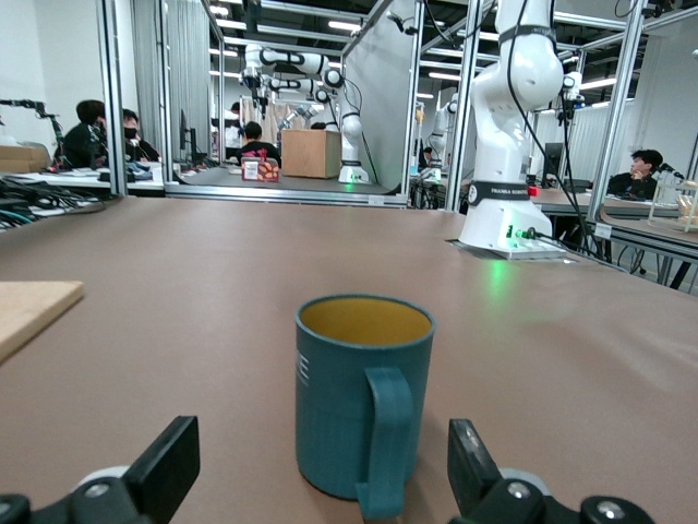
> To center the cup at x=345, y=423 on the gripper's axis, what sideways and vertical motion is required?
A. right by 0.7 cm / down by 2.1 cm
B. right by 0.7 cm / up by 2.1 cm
A.
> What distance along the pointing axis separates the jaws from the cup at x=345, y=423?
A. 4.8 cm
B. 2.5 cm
A.
